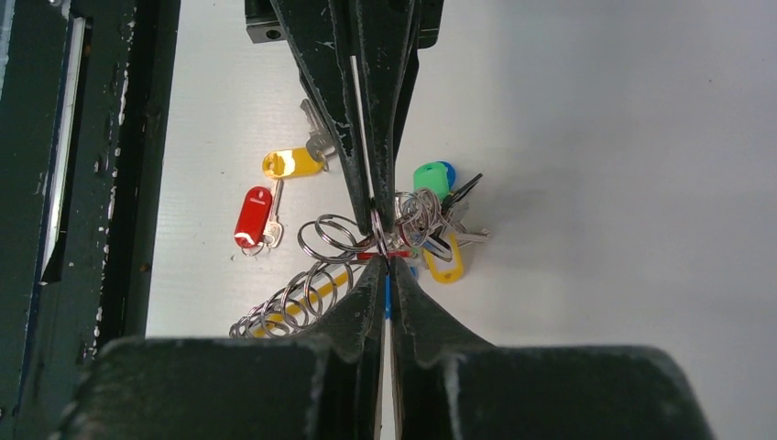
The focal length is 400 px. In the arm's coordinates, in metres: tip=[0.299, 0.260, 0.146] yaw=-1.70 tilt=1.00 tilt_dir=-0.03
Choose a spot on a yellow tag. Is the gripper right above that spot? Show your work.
Yellow tag: at (446, 270)
Going straight down, the gripper lands at: (419, 263)
Error right in the picture ≈ 0.019 m
Error up in the picture ≈ -0.006 m
Picture right, in the arm's axes = (cos(yaw), sin(yaw)) = (cos(-1.70), sin(-1.70)) = (-0.129, -0.992)
Picture up, in the arm's axes = (-sin(yaw), cos(yaw)) = (0.992, -0.129)
Move = error right × picture right + error up × picture up = 0.019 × (-0.129, -0.992) + (-0.006) × (0.992, -0.129) = (-0.008, -0.018) m
Goal = tip + move = (0.299, 0.260) + (-0.008, -0.018) = (0.291, 0.242) m
Length of the move = √((-0.008)² + (-0.018)²) = 0.01970 m
Lined up (within 0.02 m)? 0.01970 < 0.02, so yes
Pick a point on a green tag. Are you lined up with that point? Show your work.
Green tag: at (430, 176)
Going straight down, the gripper lands at: (419, 263)
Error right in the picture ≈ 0.009 m
Error up in the picture ≈ 0.061 m
Picture right, in the arm's axes = (cos(yaw), sin(yaw)) = (cos(-1.70), sin(-1.70)) = (-0.129, -0.992)
Picture up, in the arm's axes = (-sin(yaw), cos(yaw)) = (0.992, -0.129)
Move = error right × picture right + error up × picture up = 0.009 × (-0.129, -0.992) + 0.061 × (0.992, -0.129) = (0.059, -0.017) m
Goal = tip + move = (0.299, 0.260) + (0.059, -0.017) = (0.358, 0.243) m
Length of the move = √(0.059² + (-0.017)²) = 0.061 m
Lined up (within 0.02 m)? 0.061 ≥ 0.02, so no
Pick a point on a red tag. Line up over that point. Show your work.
Red tag: at (255, 213)
Going straight down, the gripper lands at: (419, 263)
Error right in the picture ≈ -0.126 m
Error up in the picture ≈ 0.039 m
Picture right, in the arm's axes = (cos(yaw), sin(yaw)) = (cos(-1.70), sin(-1.70)) = (-0.129, -0.992)
Picture up, in the arm's axes = (-sin(yaw), cos(yaw)) = (0.992, -0.129)
Move = error right × picture right + error up × picture up = -0.126 × (-0.129, -0.992) + 0.039 × (0.992, -0.129) = (0.055, 0.120) m
Goal = tip + move = (0.299, 0.260) + (0.055, 0.120) = (0.354, 0.380) m
Length of the move = √(0.055² + 0.120²) = 0.132 m
Lined up before the move (within 0.02 m)? 0.132 ≥ 0.02, so no
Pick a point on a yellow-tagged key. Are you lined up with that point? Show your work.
Yellow-tagged key: at (287, 162)
Going straight down, the gripper lands at: (419, 263)
Error right in the picture ≈ -0.101 m
Error up in the picture ≈ 0.078 m
Picture right, in the arm's axes = (cos(yaw), sin(yaw)) = (cos(-1.70), sin(-1.70)) = (-0.129, -0.992)
Picture up, in the arm's axes = (-sin(yaw), cos(yaw)) = (0.992, -0.129)
Move = error right × picture right + error up × picture up = -0.101 × (-0.129, -0.992) + 0.078 × (0.992, -0.129) = (0.090, 0.090) m
Goal = tip + move = (0.299, 0.260) + (0.090, 0.090) = (0.389, 0.350) m
Length of the move = √(0.090² + 0.090²) = 0.127 m
Lined up (within 0.02 m)? 0.127 ≥ 0.02, so no
